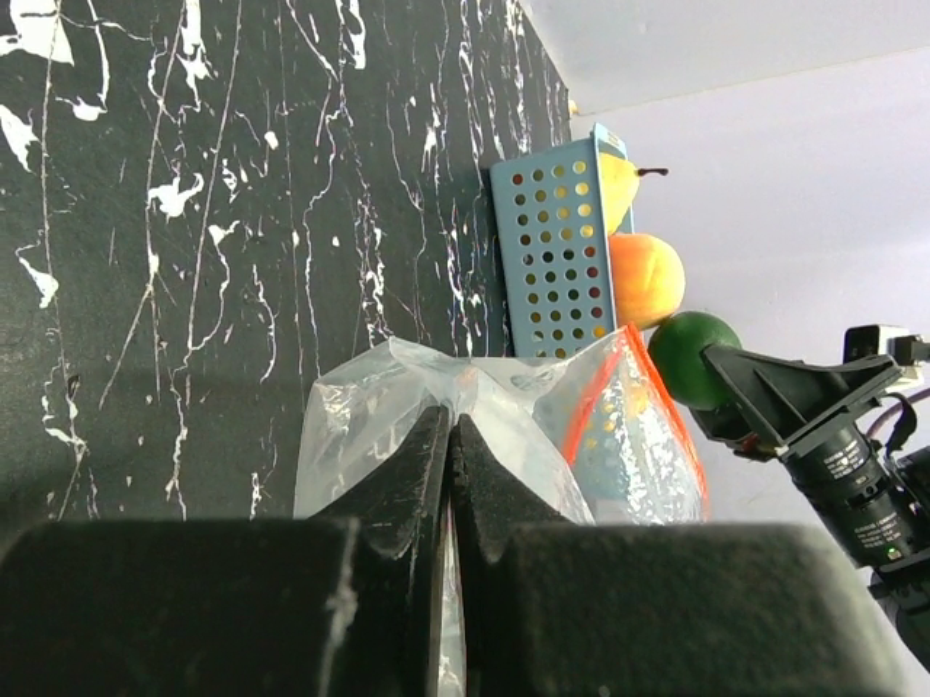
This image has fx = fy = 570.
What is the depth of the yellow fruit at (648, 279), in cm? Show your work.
Actual size ≈ 6.8 cm
Opposite edges: (642, 234), (654, 324)
Apparent size = √((654 − 642)² + (324 − 234)²) = 91 px
Distance = focal length × actual size / apparent size = 570 × 6.8 / 91 = 42.6 cm
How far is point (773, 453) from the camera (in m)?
0.410
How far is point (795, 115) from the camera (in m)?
0.733
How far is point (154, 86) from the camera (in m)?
0.161
